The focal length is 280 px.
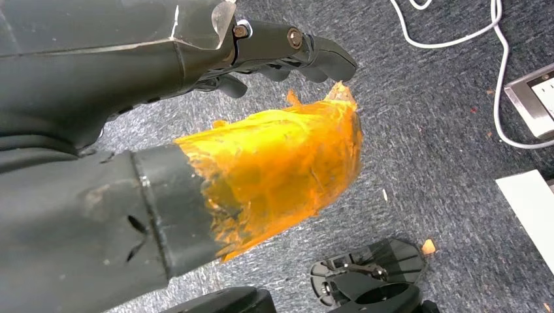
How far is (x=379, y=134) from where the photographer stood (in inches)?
25.43

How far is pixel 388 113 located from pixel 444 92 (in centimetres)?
11.8

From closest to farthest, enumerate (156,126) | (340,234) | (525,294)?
(525,294) < (340,234) < (156,126)

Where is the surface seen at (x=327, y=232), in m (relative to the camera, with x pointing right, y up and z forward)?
(0.123, -0.191, 0.688)

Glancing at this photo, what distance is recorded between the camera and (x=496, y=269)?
523mm

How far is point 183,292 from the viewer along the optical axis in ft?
2.934

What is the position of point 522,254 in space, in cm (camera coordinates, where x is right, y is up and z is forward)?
(44.5, -18.3, 50.7)

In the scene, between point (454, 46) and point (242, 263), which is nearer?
point (454, 46)

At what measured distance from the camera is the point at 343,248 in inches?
26.26

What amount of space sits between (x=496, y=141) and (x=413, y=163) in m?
0.152

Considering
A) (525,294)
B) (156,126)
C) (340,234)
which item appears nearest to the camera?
(525,294)

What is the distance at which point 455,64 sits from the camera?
58.4cm

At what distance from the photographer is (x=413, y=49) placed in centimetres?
62.7

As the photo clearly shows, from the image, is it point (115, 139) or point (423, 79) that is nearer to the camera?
point (423, 79)

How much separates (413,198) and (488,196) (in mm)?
131

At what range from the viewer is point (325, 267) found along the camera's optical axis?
0.668 m

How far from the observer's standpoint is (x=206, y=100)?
3.041 feet

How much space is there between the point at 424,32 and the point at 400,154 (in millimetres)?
278

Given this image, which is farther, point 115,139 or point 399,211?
point 115,139

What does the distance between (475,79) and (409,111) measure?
0.439ft

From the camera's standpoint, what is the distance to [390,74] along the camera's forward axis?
0.646 m

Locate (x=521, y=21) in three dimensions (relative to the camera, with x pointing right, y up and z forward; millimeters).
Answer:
(473, 259, 542)

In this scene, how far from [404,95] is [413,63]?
0.073m
